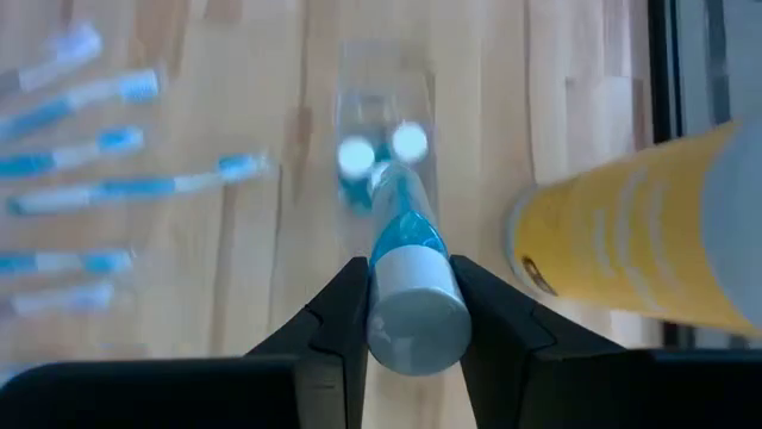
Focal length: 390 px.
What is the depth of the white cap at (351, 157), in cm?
27.1
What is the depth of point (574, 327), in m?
0.067
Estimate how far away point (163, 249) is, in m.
0.299
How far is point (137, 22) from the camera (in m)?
0.317
